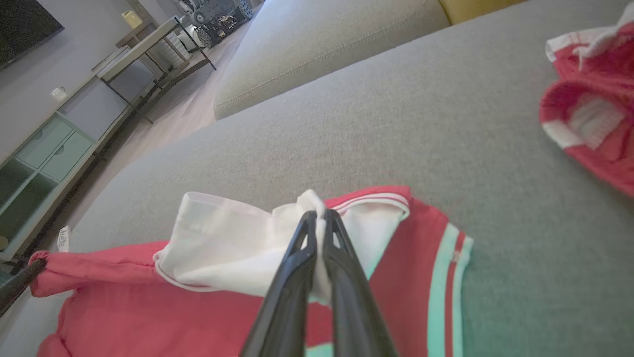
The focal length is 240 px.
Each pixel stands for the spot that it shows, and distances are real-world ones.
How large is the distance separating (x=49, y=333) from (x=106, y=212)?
191 mm

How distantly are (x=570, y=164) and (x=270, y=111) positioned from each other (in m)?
0.310

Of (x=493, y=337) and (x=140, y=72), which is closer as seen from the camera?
(x=493, y=337)

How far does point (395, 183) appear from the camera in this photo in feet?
0.570

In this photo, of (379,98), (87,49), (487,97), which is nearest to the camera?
(487,97)

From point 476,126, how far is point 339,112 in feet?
0.419

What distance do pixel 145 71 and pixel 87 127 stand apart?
868mm

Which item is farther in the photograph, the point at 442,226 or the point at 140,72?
the point at 140,72

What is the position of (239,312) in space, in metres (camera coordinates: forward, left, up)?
(0.171, 0.055, -0.080)

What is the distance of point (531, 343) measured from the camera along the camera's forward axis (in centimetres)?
10.3

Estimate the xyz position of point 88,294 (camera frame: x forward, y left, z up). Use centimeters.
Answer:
(27.3, 26.6, -11.2)

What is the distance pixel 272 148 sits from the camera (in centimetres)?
27.1

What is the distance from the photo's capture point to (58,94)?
72.02 inches

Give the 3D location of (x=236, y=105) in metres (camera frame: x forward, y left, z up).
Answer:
(0.574, 0.192, 0.218)

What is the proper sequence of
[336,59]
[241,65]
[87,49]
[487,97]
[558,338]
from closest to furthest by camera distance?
[558,338]
[487,97]
[336,59]
[241,65]
[87,49]

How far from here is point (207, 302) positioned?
0.187 metres

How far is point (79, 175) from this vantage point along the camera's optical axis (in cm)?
178.8

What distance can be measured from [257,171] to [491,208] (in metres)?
0.203

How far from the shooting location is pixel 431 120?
0.627 feet

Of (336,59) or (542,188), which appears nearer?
(542,188)

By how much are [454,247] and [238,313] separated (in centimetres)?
14.5

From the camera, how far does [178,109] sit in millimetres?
1958

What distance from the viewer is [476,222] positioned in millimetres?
137
